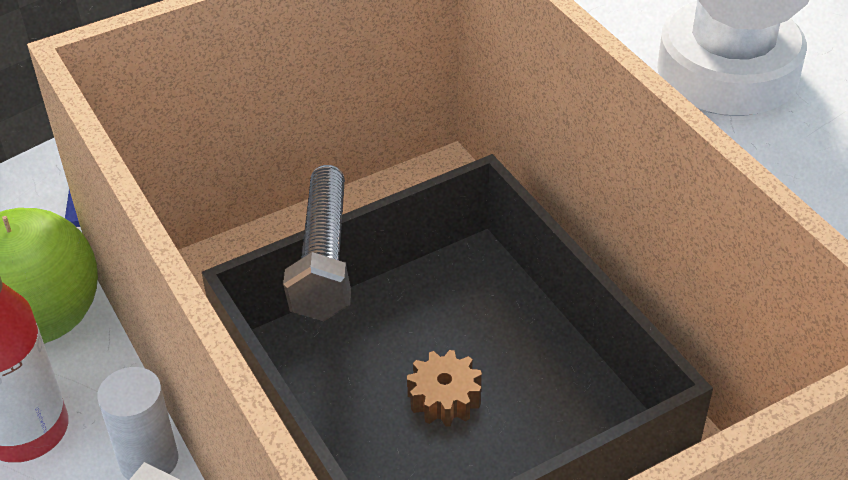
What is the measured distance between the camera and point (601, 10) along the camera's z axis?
958 millimetres

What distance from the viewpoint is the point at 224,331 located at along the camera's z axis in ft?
1.699

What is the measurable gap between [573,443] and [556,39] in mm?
214

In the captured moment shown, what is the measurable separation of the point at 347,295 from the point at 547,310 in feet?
0.469

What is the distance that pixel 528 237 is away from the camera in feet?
2.433

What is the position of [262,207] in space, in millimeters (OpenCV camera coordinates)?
(-100, -20, 799)

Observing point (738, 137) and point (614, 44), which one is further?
point (738, 137)

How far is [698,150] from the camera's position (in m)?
0.604

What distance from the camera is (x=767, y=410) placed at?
485mm

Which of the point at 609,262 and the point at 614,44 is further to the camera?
the point at 609,262

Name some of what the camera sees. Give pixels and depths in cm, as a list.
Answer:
- cylinder (137,420): 63.2 cm
- bin (481,305): 74.5 cm

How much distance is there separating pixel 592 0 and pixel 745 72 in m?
0.163

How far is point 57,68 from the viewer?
2.105 feet

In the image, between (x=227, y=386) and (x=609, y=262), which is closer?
(x=227, y=386)

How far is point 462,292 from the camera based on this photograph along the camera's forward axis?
2.468 ft

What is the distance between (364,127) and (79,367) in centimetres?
22.5

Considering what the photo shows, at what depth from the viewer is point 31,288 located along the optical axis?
68.9 centimetres

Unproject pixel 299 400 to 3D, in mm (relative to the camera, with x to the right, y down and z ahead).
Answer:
(-68, 87, 699)
